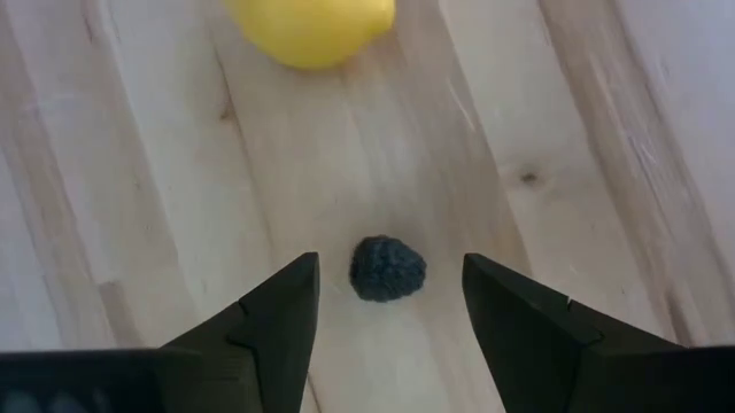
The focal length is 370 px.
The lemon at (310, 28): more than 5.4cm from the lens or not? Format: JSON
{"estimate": true}
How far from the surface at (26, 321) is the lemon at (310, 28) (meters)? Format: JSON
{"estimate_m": 0.187}
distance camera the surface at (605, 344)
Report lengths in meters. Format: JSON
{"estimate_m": 0.061}
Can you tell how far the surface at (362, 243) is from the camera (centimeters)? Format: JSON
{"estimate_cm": 13.3}
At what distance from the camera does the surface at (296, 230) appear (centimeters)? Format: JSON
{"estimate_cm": 14.9}
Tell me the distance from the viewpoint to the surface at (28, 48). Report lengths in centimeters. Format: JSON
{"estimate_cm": 17.0}
